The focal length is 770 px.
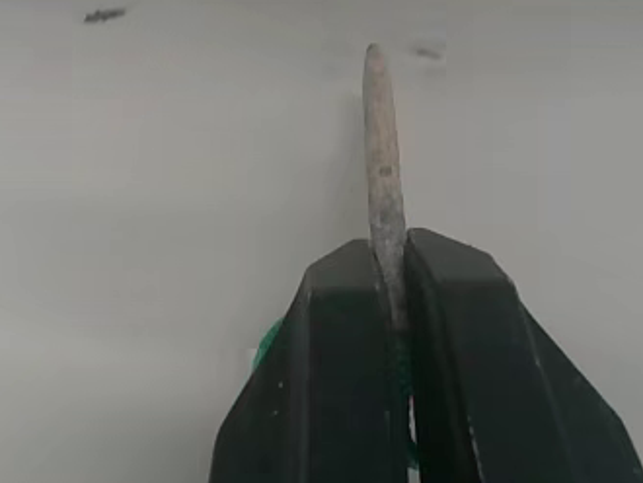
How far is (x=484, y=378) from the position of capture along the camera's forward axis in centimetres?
6.6

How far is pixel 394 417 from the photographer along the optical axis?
0.064 m

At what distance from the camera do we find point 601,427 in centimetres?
6.5

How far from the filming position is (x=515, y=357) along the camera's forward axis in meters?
0.068

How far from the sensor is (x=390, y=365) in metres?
0.069

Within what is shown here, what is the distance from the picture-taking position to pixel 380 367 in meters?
0.068

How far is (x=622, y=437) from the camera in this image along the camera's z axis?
0.066m

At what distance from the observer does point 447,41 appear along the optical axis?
0.136 metres

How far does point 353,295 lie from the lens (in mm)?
76

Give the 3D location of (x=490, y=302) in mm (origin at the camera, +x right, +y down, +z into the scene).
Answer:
(16, 6, 73)
